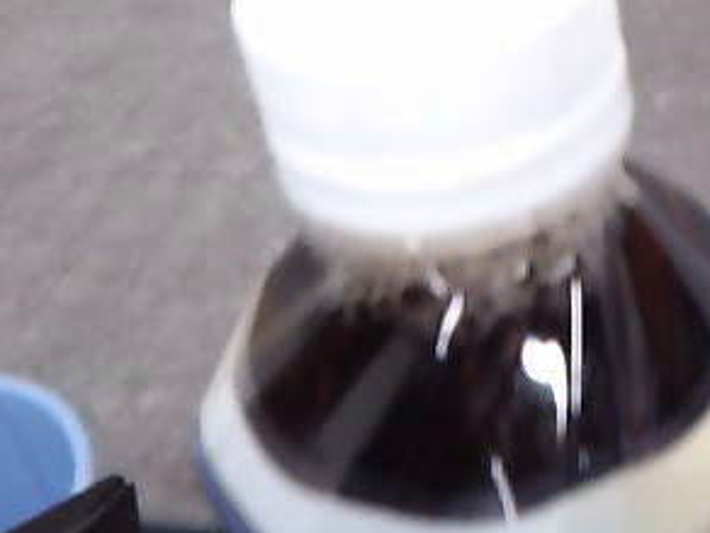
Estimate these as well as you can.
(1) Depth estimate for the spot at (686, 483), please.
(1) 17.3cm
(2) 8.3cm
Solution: 2
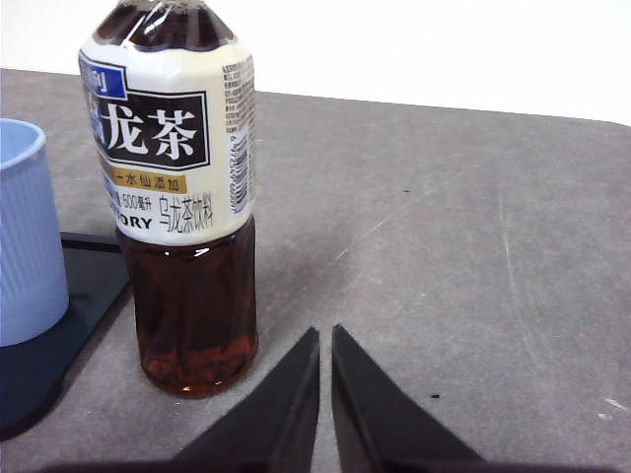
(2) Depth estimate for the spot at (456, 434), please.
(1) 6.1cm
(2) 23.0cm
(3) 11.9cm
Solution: 2
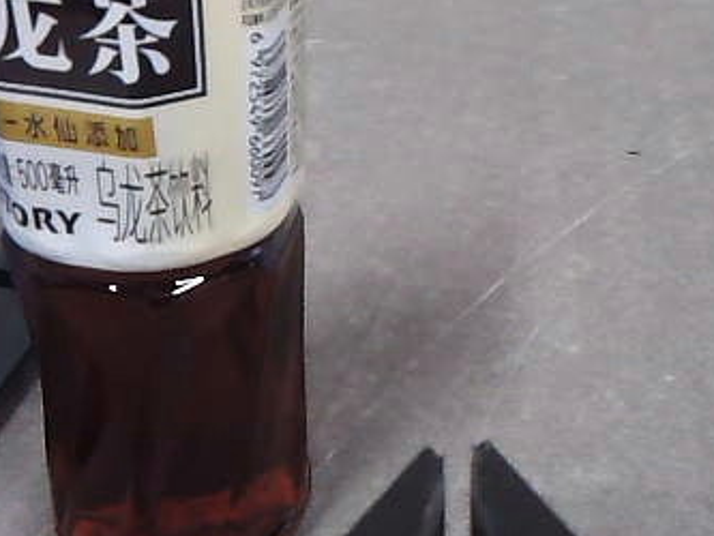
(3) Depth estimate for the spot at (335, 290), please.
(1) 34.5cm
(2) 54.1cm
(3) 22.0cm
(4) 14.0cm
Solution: 1
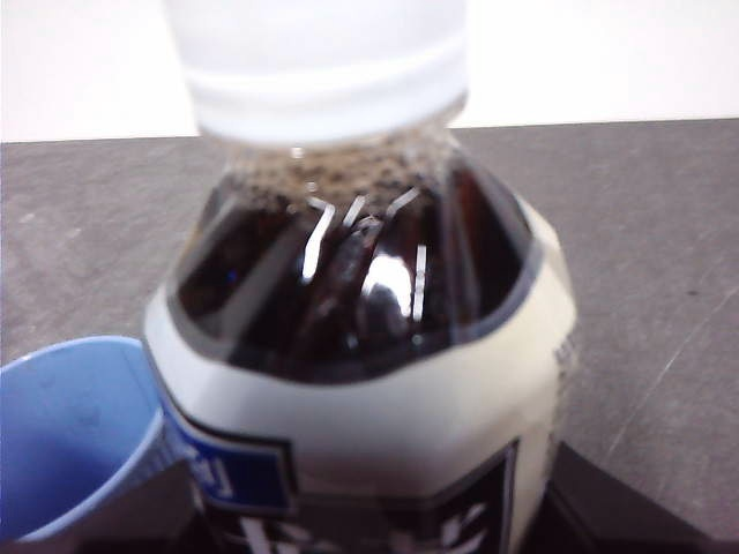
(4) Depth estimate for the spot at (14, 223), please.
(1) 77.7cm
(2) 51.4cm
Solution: 2
